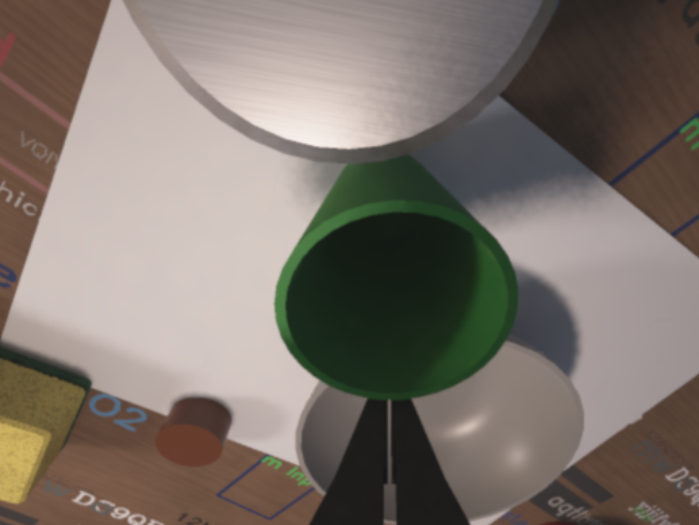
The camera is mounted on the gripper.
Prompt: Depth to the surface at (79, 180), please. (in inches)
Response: approx. 7.6 inches

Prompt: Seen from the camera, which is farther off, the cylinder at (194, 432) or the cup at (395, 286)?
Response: the cylinder

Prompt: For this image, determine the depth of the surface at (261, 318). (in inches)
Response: approx. 9.1 inches

